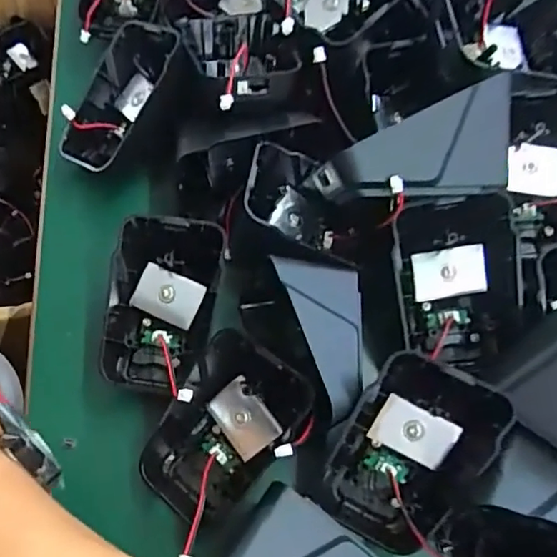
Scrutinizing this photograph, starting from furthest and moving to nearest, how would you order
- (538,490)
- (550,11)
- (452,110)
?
(550,11) > (452,110) > (538,490)

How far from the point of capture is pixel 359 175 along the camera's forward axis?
8.81 inches

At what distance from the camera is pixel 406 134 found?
223mm

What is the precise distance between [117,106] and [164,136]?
0.04 meters

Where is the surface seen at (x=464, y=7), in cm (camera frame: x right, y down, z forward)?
(7.2, -10.8, 27.9)

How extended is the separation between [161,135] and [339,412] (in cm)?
15.1

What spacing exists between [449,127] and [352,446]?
12.0 centimetres

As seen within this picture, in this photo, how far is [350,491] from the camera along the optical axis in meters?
0.22

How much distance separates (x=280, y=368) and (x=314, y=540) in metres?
0.06

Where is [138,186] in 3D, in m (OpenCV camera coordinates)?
(-0.070, -0.041, 0.273)

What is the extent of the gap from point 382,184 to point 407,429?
9.0cm

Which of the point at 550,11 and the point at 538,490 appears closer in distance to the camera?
the point at 538,490

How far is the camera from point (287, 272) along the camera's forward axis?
21.6 centimetres

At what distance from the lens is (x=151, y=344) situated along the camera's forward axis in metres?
0.23

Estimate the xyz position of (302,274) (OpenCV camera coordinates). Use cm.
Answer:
(0.7, 0.1, 21.9)

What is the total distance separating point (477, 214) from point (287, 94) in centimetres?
9.1

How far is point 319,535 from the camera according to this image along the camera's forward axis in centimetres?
18.0

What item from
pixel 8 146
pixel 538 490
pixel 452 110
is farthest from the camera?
pixel 8 146

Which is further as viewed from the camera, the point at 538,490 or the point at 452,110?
the point at 452,110

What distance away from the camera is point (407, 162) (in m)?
0.23

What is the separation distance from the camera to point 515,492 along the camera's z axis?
19.0 centimetres

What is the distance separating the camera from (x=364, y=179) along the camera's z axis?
22.4cm
